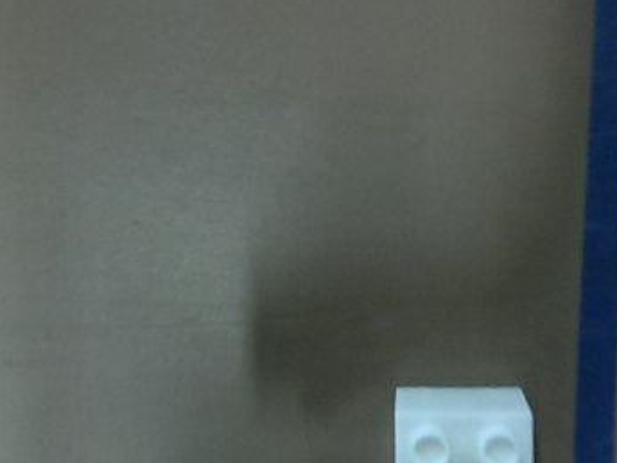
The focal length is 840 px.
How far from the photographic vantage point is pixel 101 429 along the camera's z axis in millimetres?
235

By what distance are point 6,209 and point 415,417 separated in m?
0.120

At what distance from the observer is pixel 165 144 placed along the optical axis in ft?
0.731

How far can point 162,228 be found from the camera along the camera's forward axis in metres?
0.226

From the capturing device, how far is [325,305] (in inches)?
8.77

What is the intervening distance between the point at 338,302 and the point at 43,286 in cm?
7.9

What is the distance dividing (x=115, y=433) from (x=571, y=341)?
4.91 inches

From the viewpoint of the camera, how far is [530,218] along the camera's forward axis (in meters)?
0.213

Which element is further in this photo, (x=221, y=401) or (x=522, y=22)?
(x=221, y=401)

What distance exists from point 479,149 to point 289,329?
2.71 inches

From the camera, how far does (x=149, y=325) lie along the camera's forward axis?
0.231m

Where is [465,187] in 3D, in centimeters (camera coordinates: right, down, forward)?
(4.1, -1.1, 21.5)

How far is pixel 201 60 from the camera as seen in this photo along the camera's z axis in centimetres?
21.8

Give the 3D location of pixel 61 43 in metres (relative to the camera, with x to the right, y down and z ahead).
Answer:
(-0.063, -0.048, 0.222)

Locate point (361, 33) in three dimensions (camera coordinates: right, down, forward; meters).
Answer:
(0.013, -0.050, 0.213)

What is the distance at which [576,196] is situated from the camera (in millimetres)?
209

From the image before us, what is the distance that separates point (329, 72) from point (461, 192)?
0.046 m

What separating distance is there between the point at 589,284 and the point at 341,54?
8.6 centimetres

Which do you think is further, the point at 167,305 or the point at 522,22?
the point at 167,305

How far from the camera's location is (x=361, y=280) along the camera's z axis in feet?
0.726
